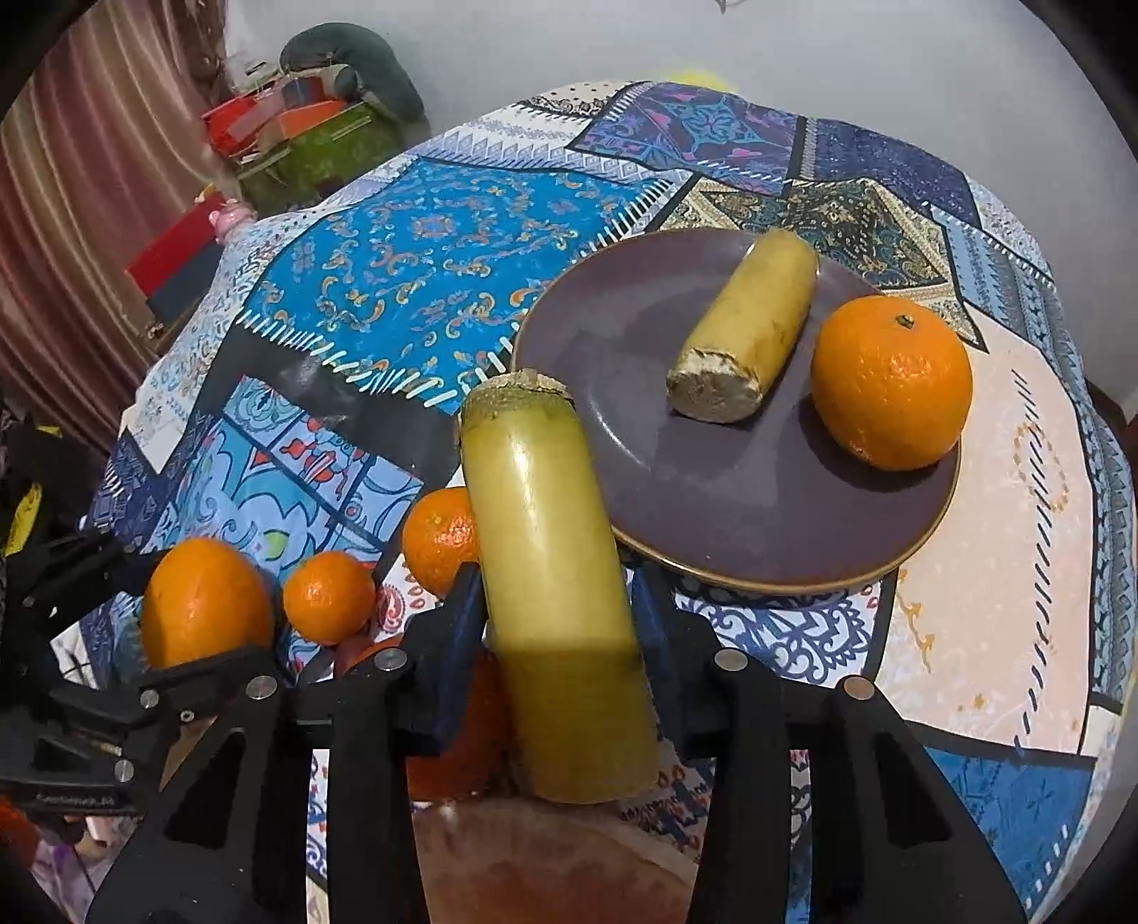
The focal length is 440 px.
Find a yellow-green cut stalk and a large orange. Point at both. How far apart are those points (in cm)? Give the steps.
Yellow-green cut stalk: pixel (567, 649), depth ≈ 9.2 cm
Large orange: pixel (890, 373), depth ≈ 10.6 cm
Offset in the image plane ≈ 12.4 cm
Depth offset = 10.6 − 9.2 = 1.4 cm
Total distance = √(offset in the image plane² + depth offset²) = √(12.4² + 1.4²) = 12.5 cm
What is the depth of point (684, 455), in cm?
15.3
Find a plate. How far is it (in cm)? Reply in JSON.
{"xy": [760, 505], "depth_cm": 13.7}
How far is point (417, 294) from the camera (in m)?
0.225
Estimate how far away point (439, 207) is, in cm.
27.2
